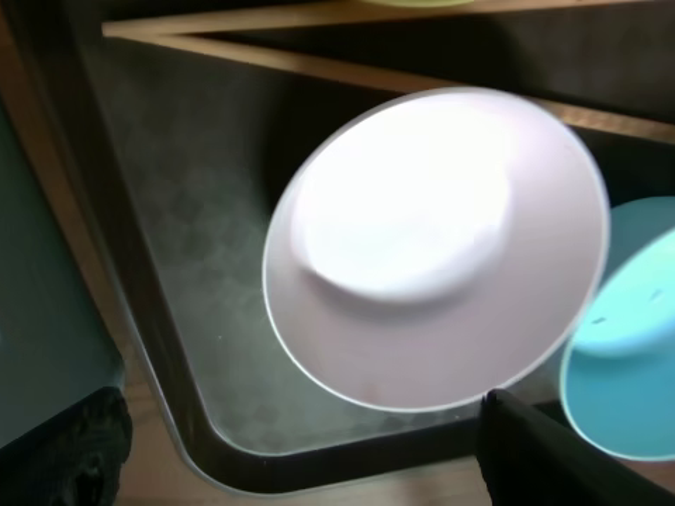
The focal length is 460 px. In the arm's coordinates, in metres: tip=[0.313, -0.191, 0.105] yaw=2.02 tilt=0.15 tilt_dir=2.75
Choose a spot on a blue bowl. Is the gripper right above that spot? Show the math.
Blue bowl: at (651, 374)
Going straight down, the gripper lands at: (275, 288)
Offset right in the picture: about 0.191 m
Offset up in the picture: about -0.071 m
Picture right, in the arm's axes = (cos(yaw), sin(yaw)) = (cos(2.02), sin(2.02)) = (-0.434, 0.901)
Picture up, in the arm's axes = (-sin(yaw), cos(yaw)) = (-0.901, -0.434)
Move = offset right * picture right + offset up * picture up = 0.191 * (-0.434, 0.901) + (-0.071) * (-0.901, -0.434) = (-0.019, 0.203) m
Goal = tip + move = (0.313, -0.191) + (-0.019, 0.203) = (0.294, 0.012) m
Length of the move = sqrt((-0.019)^2 + 0.203^2) = 0.204 m
Lined up (within 0.02 m)? 0.204 >= 0.02, so no
